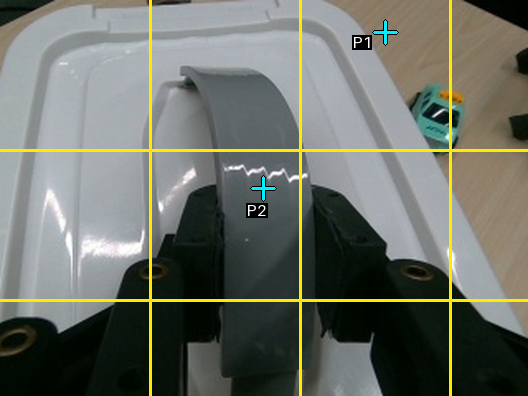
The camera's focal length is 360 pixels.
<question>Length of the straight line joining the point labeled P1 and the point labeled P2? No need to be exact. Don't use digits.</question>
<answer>thirty-eight centimetres</answer>
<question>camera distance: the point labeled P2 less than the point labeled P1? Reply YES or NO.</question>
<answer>YES</answer>
